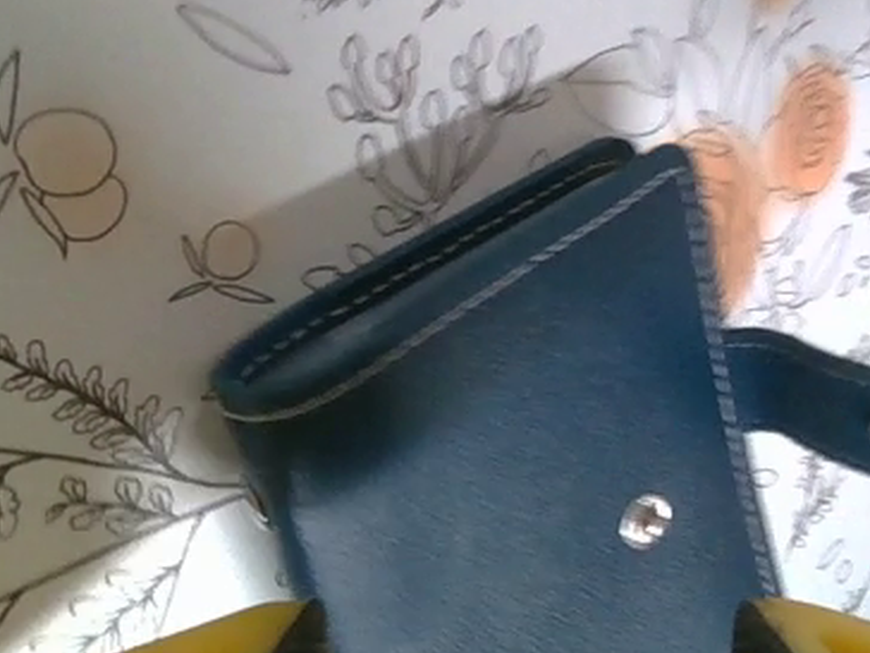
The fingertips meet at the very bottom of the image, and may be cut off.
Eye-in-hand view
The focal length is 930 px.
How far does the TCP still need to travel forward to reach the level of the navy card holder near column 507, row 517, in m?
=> 0.028 meters.
